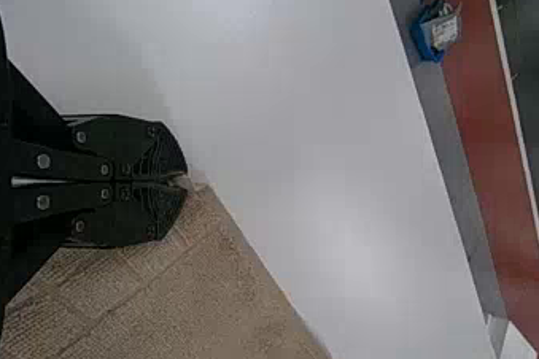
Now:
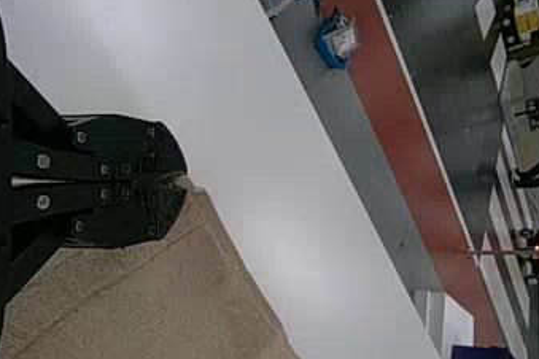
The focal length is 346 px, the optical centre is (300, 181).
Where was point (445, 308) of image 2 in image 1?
[506, 338]
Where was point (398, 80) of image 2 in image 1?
[496, 79]
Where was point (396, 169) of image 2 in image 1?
[477, 177]
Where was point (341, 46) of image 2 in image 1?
[439, 37]
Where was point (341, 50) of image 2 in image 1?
[438, 40]
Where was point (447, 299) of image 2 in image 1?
[510, 328]
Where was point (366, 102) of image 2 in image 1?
[456, 100]
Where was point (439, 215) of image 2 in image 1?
[517, 234]
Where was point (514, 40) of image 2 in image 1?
out of view
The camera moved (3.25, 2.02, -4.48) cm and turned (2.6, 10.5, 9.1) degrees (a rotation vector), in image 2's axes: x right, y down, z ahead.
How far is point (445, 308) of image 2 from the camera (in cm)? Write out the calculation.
Match in image 1: (506, 338)
Lens distortion: small
With the camera's turn undone = (506, 338) rotated by (-2.6, -10.5, -9.1) degrees = (452, 314)
Shift in x = 452 - 445 = 7 px, too small to triangulate
Depth ~ 218.5 cm
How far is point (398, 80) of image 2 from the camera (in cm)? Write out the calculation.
Match in image 1: (496, 79)
Lens distortion: small
With the camera's turn undone = (496, 79) rotated by (-2.6, -10.5, -9.1) degrees = (402, 81)
Shift in x = 402 - 398 = 4 px, too small to triangulate
Depth ~ 269.7 cm
